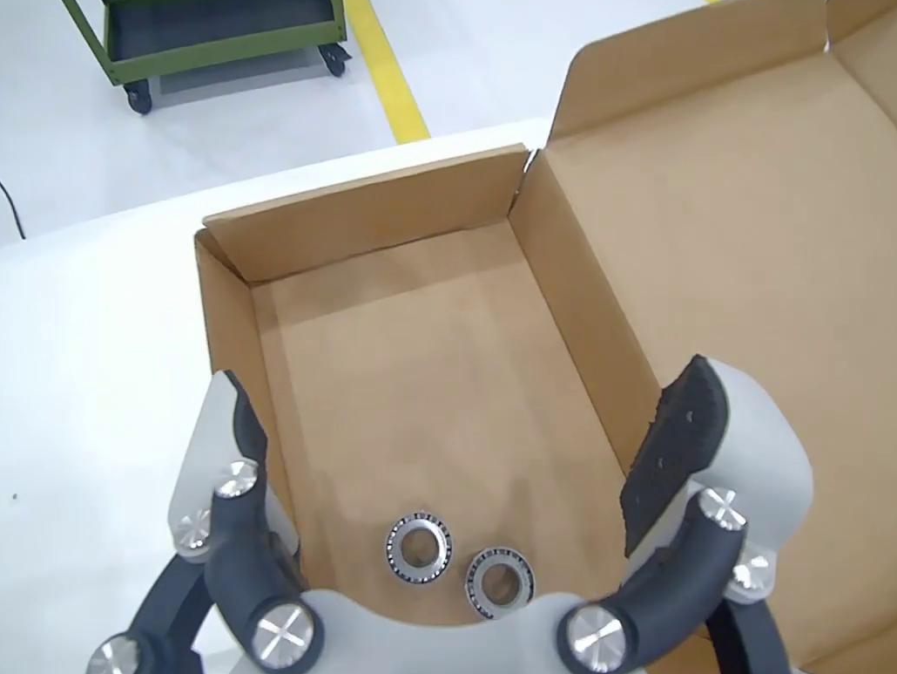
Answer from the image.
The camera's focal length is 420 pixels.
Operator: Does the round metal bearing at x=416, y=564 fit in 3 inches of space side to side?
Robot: Yes.
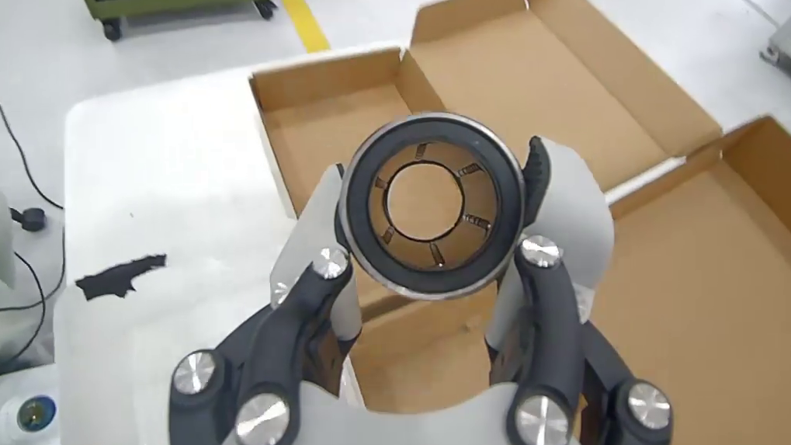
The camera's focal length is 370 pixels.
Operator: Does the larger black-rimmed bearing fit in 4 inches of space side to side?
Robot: Yes.
